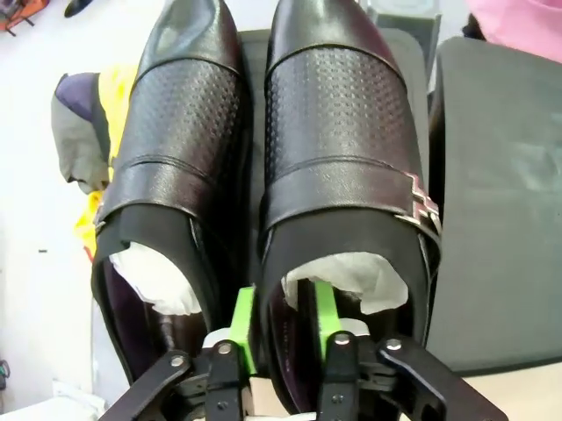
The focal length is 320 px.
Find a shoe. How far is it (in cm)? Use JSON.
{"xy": [349, 223], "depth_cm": 11.0}
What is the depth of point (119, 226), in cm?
12.5
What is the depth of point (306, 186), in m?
0.120
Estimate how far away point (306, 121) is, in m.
0.139
